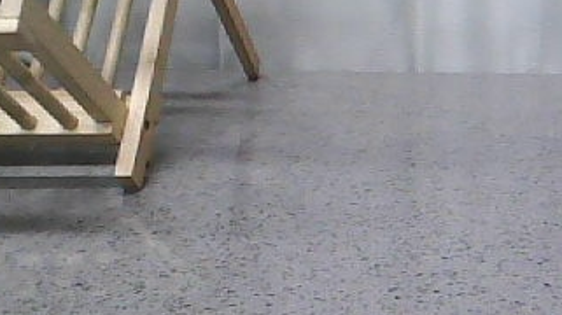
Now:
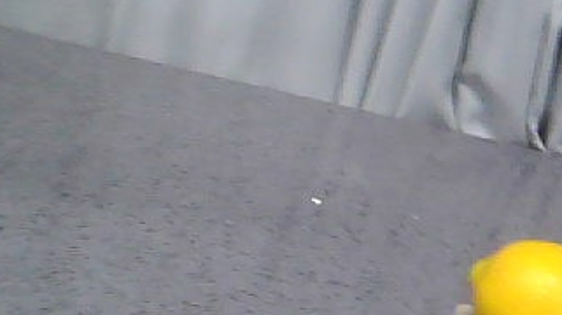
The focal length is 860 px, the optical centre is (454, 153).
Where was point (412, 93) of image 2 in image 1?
out of view
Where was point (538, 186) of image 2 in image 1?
out of view
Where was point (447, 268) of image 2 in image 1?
out of view
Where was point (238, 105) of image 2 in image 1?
[545, 89]
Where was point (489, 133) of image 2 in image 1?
out of view
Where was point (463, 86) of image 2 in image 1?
out of view
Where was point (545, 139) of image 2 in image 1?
out of view
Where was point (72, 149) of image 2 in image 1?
[410, 136]
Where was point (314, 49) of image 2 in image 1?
out of view
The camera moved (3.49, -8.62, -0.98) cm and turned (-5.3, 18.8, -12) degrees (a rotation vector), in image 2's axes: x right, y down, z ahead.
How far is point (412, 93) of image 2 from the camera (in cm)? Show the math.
Same point in image 1: out of view, so can't triangulate
Depth by eye ≈ 78.0 cm
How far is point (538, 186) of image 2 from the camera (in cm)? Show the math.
Same point in image 1: out of view, so can't triangulate
Depth by eye ≈ 74.5 cm
